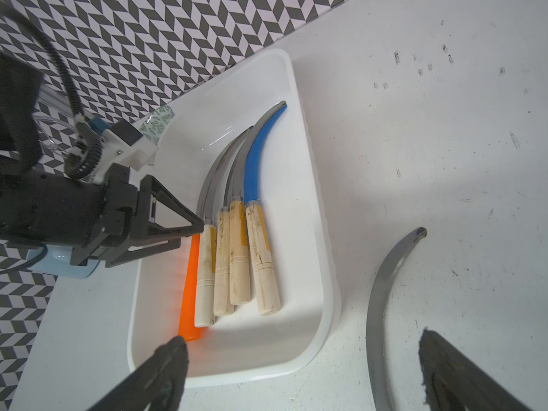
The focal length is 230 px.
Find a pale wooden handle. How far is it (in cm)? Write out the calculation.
Location: (266, 286)
Endpoints: (251, 201), (270, 313)
Span in pixels = √((270 - 251)² + (313 - 201)²) = 114 px
Physical span ≈ 13.2 cm
Depth = focal length · physical span / span in pixels = 230 · 13.2 / 114 = 26.6 cm
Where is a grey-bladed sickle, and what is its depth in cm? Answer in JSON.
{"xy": [394, 260], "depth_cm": 21.4}
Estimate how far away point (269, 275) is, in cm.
25.3
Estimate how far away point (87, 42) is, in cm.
49.7
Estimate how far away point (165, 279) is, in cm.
29.6
